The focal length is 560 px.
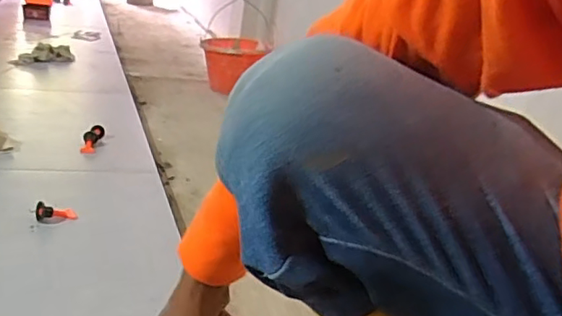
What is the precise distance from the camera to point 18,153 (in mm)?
1084

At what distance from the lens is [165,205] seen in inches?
40.52

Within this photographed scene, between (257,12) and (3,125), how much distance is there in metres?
1.069

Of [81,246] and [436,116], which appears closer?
[436,116]

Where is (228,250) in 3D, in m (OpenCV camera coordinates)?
(-0.048, 0.082, 0.489)

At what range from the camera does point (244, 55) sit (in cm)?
179.3

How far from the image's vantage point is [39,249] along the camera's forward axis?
775mm

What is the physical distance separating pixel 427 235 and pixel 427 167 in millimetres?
38

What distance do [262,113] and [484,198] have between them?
5.19 inches

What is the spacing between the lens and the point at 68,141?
1183 millimetres

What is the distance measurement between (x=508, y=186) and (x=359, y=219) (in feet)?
0.284

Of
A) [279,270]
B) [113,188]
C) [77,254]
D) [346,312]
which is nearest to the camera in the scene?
[279,270]

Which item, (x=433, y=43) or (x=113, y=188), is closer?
(x=433, y=43)

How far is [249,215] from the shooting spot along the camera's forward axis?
33.1 centimetres

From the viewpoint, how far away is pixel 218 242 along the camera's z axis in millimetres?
485

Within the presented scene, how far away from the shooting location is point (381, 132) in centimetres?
31.8

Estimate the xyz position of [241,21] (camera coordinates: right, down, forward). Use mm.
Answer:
(-151, -476, 1990)

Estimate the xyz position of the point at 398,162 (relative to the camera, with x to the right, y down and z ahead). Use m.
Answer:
(0.061, 0.003, 0.320)

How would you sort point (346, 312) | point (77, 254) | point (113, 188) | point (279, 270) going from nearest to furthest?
point (279, 270) → point (346, 312) → point (77, 254) → point (113, 188)

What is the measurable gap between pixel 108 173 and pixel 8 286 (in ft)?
1.398

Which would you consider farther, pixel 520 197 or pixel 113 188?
pixel 113 188

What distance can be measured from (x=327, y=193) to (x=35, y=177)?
82.3 centimetres

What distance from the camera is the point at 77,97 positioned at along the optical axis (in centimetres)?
149.9
